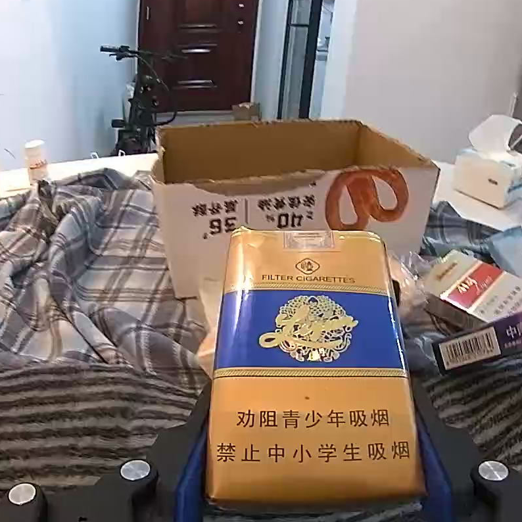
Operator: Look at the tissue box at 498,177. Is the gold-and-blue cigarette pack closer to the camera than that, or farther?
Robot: Closer
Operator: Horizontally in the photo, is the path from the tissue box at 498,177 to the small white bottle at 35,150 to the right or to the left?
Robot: Left
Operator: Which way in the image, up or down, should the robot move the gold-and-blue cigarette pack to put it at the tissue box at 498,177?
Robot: Up
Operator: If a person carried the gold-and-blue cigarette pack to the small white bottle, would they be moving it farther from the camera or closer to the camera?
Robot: Farther
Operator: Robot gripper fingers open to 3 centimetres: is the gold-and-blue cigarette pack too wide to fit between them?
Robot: Yes
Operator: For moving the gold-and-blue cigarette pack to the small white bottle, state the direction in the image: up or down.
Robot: Up
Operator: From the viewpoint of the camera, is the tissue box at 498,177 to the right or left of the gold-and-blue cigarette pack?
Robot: Right
